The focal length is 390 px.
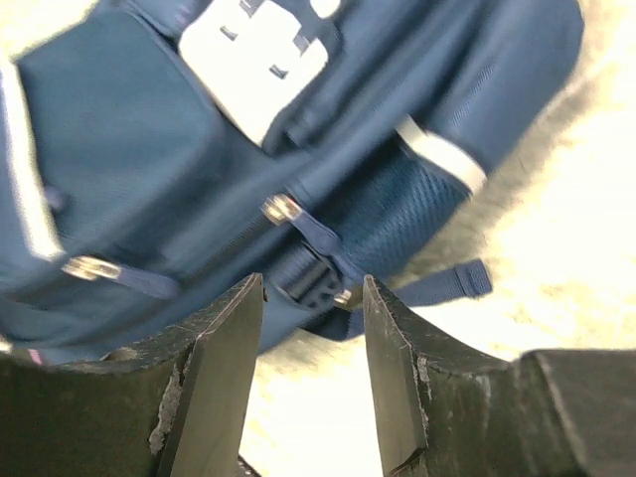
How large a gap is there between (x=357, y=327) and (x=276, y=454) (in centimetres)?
12.0

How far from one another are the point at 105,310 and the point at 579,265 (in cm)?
25.6

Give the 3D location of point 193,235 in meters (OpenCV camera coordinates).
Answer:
(-0.067, -0.001, 0.197)

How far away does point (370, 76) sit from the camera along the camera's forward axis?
19.2 cm

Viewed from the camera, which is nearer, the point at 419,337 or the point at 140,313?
the point at 419,337

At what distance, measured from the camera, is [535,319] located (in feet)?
0.723

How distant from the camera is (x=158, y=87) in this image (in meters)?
0.209

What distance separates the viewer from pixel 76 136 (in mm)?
209

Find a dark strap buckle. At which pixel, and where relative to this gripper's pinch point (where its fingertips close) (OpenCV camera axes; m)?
(316,279), offset (0.000, 0.004, 0.056)

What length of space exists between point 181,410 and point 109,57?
0.228 metres

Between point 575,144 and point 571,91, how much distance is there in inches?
1.22

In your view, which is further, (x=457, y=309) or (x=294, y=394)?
(x=294, y=394)

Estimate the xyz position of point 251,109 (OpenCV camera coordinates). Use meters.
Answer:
(-0.038, -0.065, 0.198)

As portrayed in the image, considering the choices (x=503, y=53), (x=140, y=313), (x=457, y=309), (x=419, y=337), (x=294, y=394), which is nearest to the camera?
(x=419, y=337)

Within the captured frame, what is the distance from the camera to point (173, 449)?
0.224 feet

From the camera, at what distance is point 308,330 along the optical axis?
265 millimetres

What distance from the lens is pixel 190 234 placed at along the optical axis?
19.7 cm

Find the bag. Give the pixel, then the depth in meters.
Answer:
(130, 130), 0.204 meters

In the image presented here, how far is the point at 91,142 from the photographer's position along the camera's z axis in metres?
0.207
